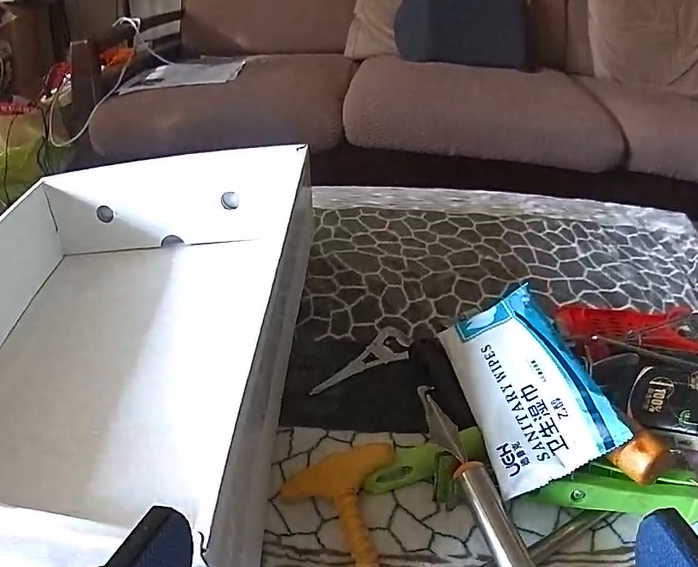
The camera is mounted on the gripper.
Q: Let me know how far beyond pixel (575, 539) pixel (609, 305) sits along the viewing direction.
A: Approximately 19.5 cm.
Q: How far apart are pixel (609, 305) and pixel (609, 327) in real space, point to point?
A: Approximately 3.9 cm.
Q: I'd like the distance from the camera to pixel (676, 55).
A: Approximately 130.8 cm.
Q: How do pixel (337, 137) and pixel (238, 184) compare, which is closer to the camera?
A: Pixel (238, 184).
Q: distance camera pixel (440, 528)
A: Approximately 29.4 cm.
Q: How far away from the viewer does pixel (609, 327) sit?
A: Approximately 44.5 cm.
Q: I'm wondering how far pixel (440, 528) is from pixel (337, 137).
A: Approximately 93.8 cm.
